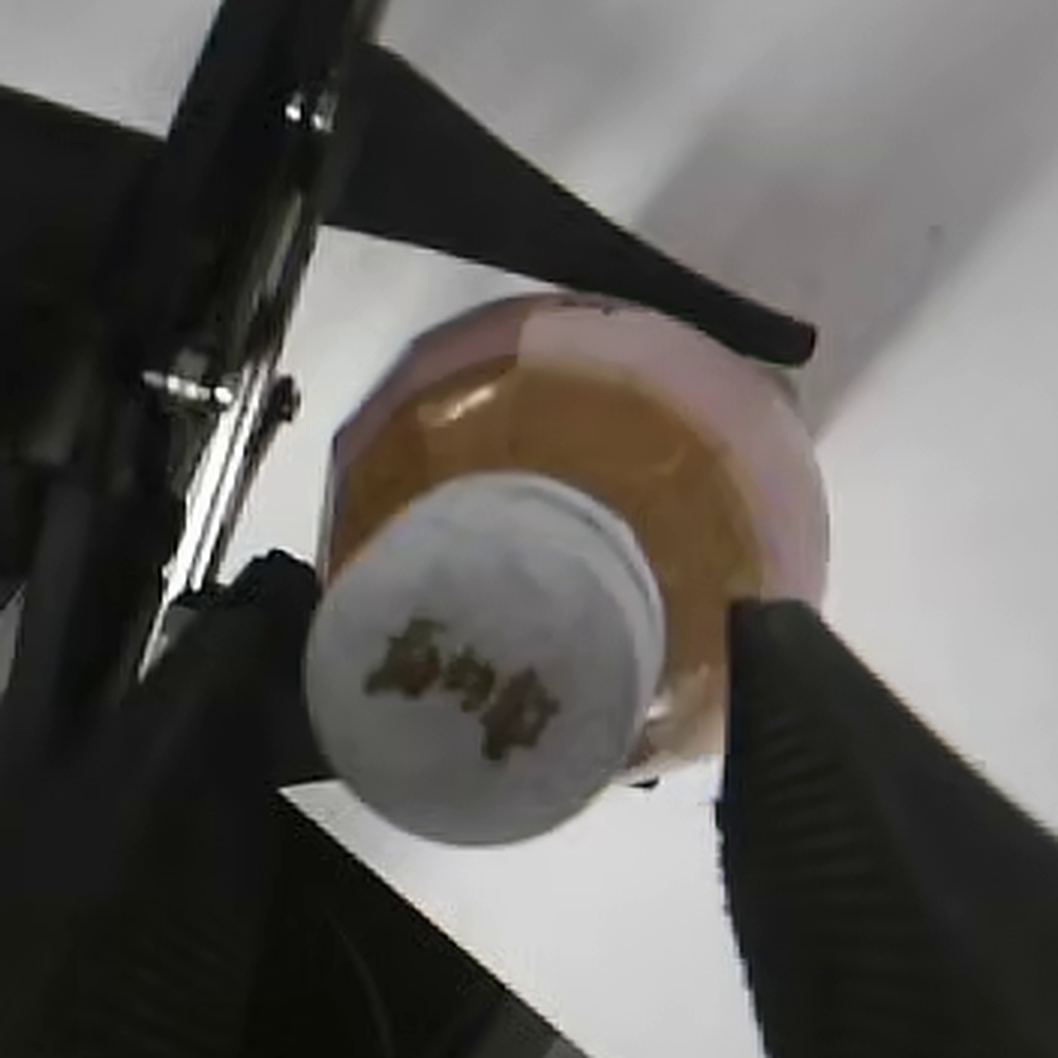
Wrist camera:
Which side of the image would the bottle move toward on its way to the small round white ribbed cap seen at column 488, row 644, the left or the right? Left.
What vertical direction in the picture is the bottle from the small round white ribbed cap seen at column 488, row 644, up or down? Up.
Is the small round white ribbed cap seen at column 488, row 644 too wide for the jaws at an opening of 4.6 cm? No.
